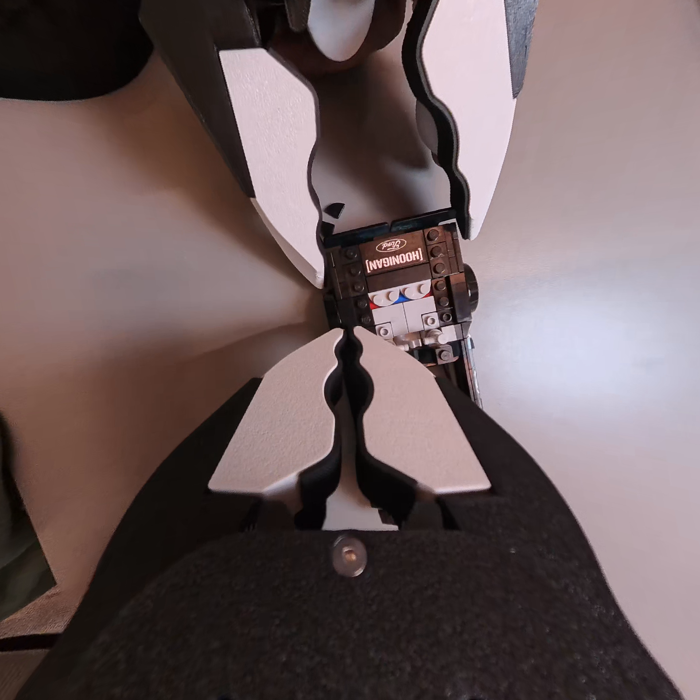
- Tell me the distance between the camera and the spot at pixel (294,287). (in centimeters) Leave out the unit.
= 16.9
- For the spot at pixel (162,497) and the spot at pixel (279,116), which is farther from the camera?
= spot at pixel (279,116)
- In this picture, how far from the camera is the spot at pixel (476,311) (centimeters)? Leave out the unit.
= 17.4
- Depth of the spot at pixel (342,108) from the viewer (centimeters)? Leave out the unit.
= 15.8
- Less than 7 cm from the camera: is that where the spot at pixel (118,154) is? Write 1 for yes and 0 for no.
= 0
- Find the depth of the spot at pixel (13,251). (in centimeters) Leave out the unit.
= 16.2
